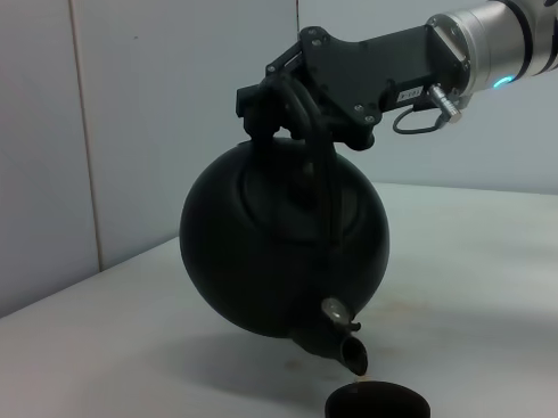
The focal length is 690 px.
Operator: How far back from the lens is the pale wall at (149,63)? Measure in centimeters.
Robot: 67.6
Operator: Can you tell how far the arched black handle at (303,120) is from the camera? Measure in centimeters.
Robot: 35.5
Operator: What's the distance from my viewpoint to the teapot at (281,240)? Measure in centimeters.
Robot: 36.8
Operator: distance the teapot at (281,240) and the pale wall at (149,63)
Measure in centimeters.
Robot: 36.9
